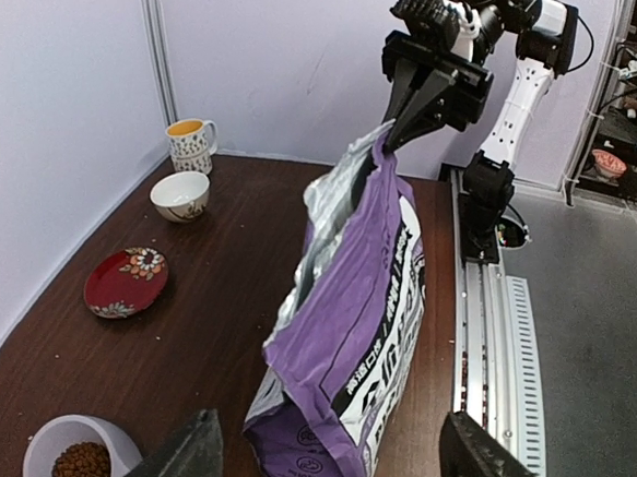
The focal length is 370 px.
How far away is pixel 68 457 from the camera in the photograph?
321 millimetres

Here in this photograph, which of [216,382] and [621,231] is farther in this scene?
[621,231]

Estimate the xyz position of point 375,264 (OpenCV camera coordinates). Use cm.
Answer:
(3.3, 1.5, 21.1)

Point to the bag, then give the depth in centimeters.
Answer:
[350,329], 18.1 centimeters

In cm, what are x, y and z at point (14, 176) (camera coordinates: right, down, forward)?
(-53.1, -11.0, 48.6)

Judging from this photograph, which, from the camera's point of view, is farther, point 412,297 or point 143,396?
point 143,396

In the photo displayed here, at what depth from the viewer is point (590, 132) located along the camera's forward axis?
0.637 m

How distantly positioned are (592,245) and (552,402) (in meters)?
0.402

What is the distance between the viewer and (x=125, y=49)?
2.251ft

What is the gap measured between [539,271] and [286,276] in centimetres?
44.2

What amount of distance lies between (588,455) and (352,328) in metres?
0.424

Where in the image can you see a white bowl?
[180,194]

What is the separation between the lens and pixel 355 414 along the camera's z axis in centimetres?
19.0

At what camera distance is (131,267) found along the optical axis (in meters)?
0.584

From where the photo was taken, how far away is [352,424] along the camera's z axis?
189 millimetres

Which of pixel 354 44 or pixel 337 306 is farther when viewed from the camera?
pixel 354 44

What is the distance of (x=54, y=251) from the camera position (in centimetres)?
59.8

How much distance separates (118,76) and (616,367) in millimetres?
1102

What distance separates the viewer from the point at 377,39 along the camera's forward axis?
2.225ft
